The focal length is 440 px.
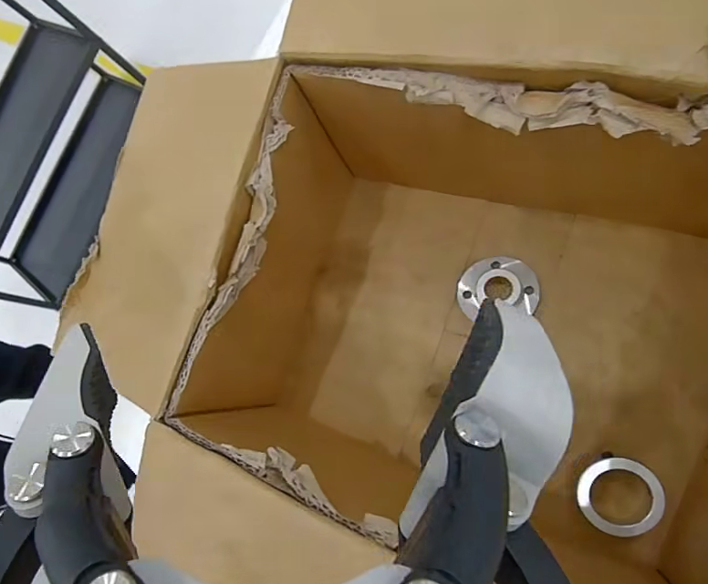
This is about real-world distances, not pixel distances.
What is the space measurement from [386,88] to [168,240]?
175 millimetres

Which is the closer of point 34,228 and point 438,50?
point 438,50

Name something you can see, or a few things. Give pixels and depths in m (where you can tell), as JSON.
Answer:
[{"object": "plain metal ring", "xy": [620, 495]}, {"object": "metal flange disc", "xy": [499, 291]}, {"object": "box", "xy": [211, 141], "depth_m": 0.291}, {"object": "black metal rack", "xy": [26, 187]}]

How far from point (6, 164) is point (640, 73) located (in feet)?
4.722

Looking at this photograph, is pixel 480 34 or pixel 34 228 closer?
pixel 480 34

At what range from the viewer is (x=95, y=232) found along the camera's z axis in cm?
132.8

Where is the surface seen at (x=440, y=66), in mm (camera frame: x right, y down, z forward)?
(44, -123, 244)

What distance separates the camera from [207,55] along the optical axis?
4.523ft

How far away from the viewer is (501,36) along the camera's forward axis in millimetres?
229

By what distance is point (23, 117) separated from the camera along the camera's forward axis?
1.102 metres

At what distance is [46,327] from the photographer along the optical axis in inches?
56.53

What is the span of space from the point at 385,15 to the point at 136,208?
8.34 inches

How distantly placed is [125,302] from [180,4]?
1.620 meters

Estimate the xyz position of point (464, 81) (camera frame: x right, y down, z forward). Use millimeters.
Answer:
(58, -116, 248)

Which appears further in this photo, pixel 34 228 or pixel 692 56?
pixel 34 228

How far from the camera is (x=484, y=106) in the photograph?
0.249m

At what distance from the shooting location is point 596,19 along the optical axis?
0.214 metres

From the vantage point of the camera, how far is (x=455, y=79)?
0.249m
